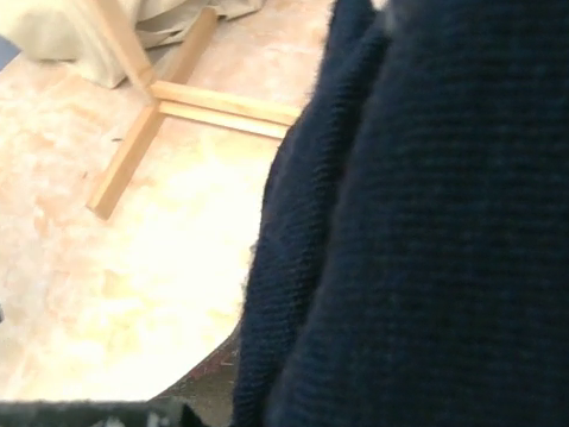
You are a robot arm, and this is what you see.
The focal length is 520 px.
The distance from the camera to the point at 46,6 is 0.545 m.
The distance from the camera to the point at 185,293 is 0.457 m.
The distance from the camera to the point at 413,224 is 0.059 m.
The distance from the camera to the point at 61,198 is 0.530 m.
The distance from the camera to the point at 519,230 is 0.055 m.
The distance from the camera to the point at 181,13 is 0.582 m.
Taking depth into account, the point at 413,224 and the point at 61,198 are 0.530 m apart.
